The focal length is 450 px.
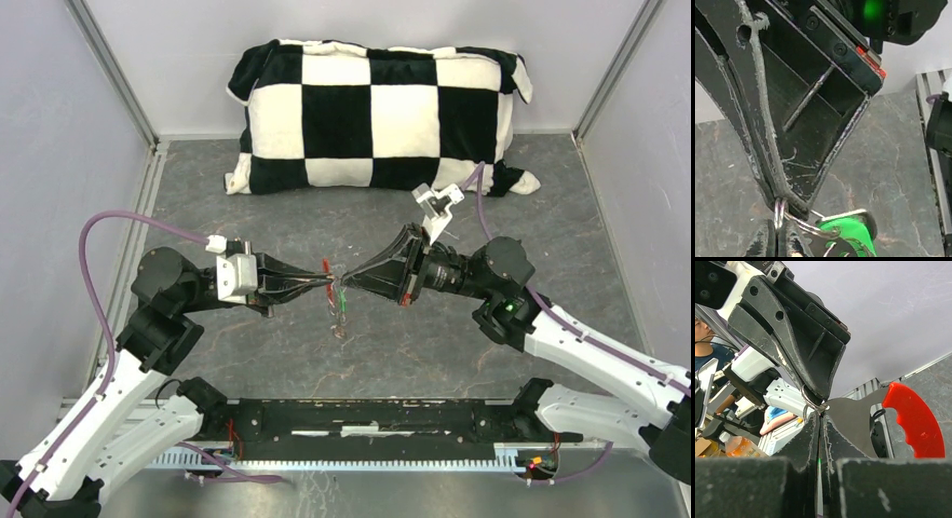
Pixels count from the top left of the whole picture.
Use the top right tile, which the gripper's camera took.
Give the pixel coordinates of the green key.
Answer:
(849, 231)

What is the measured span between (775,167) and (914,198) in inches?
19.52

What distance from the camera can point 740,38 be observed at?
7.45 inches

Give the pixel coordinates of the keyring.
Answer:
(780, 213)

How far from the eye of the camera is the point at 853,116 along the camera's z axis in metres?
0.207

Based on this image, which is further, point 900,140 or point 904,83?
point 904,83

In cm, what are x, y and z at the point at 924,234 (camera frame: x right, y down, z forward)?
(12.9, 13.7, 57.4)

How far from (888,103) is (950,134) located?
11.90 inches

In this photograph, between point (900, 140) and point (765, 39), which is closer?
point (765, 39)

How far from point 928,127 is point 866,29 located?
25.6 cm

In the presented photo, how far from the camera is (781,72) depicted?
0.665 ft

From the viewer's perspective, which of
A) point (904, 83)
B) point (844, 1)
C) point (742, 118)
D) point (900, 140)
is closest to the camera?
point (742, 118)

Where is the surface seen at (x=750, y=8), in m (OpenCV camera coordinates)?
(-0.033, -0.053, 0.203)

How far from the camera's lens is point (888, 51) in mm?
841

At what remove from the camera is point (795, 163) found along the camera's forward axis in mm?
172

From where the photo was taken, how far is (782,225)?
0.455ft

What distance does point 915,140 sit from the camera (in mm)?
725

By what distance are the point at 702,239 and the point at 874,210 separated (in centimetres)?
25.7

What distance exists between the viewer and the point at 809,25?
0.206m
